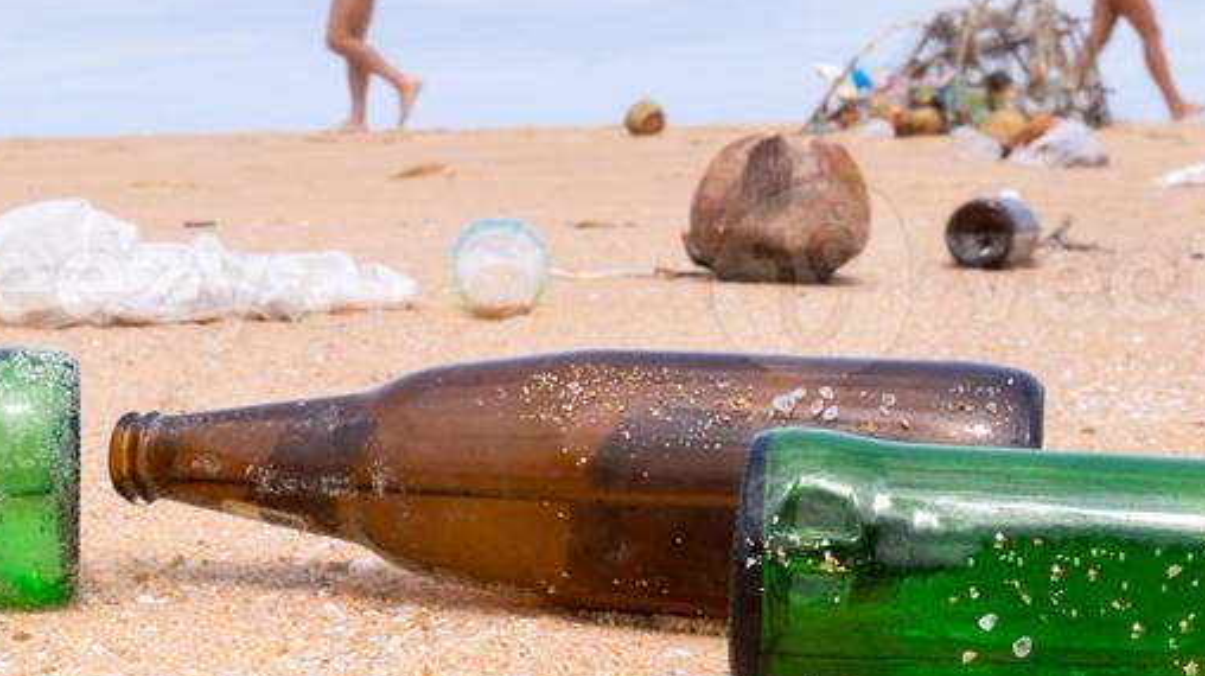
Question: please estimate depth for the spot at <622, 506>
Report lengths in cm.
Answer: 92.1 cm

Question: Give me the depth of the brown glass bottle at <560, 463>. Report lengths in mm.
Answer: 924 mm

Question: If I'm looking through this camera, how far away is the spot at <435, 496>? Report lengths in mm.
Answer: 936 mm

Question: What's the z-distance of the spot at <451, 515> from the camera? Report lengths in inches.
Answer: 36.8 in

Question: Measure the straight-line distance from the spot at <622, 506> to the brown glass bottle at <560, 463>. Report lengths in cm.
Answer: 2.2 cm

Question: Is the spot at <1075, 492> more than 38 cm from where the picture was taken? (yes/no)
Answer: Yes

